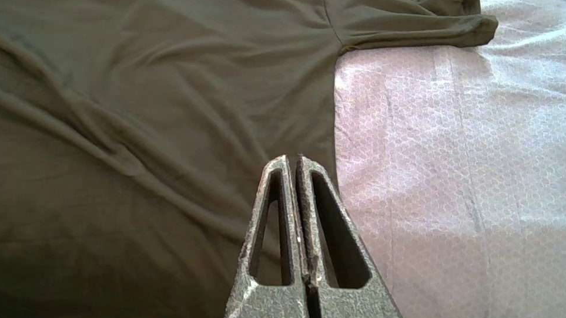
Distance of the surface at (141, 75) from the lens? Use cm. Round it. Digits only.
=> 40
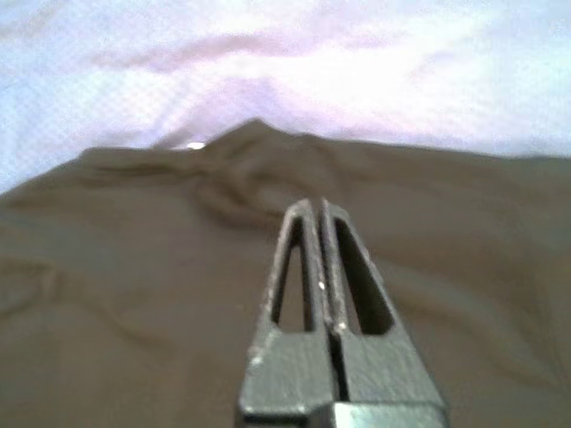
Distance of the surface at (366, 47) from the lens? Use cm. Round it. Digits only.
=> 29
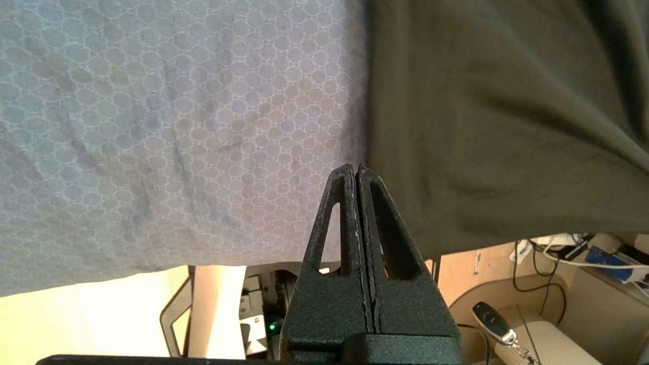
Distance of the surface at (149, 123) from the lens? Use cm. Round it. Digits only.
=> 15
